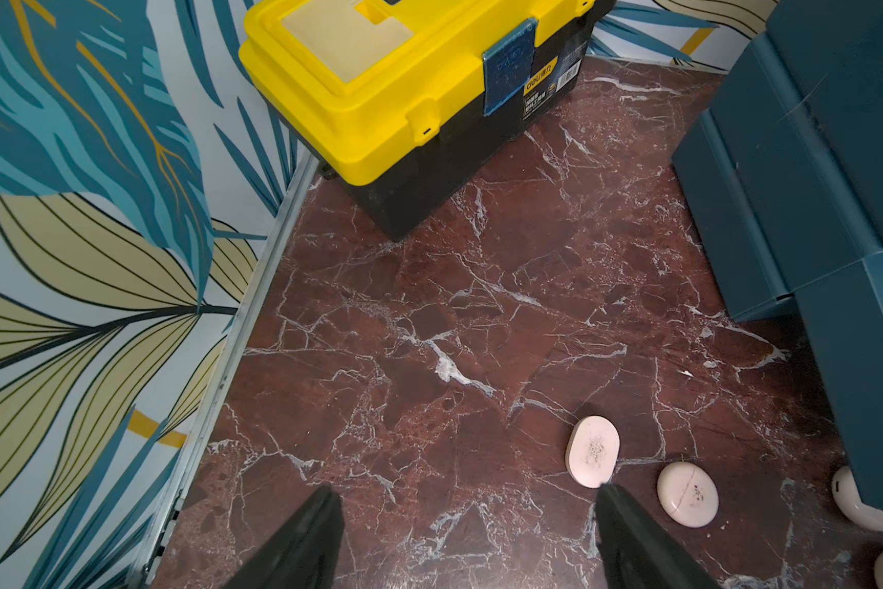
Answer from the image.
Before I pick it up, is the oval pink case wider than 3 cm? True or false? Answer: true
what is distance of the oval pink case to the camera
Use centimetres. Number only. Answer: 31.1
